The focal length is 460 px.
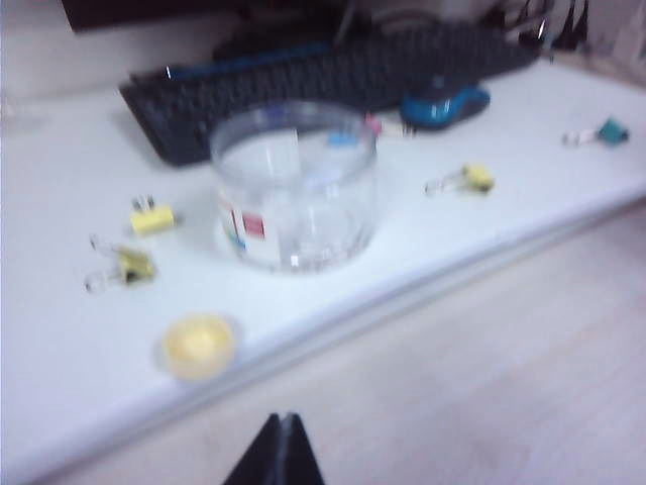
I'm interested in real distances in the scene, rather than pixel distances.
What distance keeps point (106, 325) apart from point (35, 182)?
0.194m

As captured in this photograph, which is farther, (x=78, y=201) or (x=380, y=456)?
(x=78, y=201)

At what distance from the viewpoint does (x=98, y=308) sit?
0.255m

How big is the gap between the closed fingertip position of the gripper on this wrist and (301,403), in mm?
183

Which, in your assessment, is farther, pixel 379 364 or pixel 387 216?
pixel 387 216

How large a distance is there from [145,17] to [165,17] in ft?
0.060

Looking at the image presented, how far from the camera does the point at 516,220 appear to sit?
30.9 cm

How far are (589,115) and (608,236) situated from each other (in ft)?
0.437

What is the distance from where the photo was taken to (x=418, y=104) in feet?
1.340

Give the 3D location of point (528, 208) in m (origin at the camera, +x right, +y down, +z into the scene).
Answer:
(0.136, -0.024, 0.319)

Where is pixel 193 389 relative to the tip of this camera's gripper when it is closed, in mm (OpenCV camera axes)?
(-58, 33, 130)

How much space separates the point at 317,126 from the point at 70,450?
22.3 centimetres

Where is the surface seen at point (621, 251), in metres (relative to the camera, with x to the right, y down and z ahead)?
(0.226, 0.006, 0.360)

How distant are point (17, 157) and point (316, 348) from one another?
0.329 m

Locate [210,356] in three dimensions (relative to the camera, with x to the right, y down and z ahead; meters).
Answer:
(-0.060, 0.055, 0.226)

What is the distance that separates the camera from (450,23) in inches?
23.32

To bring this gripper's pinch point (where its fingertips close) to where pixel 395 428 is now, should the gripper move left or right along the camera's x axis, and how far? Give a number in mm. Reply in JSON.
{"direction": "right", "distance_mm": 44}

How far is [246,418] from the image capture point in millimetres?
262

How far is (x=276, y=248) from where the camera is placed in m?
0.260

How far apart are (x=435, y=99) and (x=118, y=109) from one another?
32.7 centimetres

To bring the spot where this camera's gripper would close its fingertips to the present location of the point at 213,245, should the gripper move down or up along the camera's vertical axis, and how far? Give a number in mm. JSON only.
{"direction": "up", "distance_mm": 37}

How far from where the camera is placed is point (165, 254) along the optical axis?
0.291 metres

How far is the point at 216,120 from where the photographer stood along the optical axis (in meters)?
0.398

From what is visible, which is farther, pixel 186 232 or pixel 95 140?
pixel 95 140

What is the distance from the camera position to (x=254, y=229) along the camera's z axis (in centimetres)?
25.6

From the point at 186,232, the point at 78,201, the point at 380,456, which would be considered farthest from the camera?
the point at 78,201

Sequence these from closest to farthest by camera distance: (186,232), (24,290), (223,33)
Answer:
(24,290)
(186,232)
(223,33)
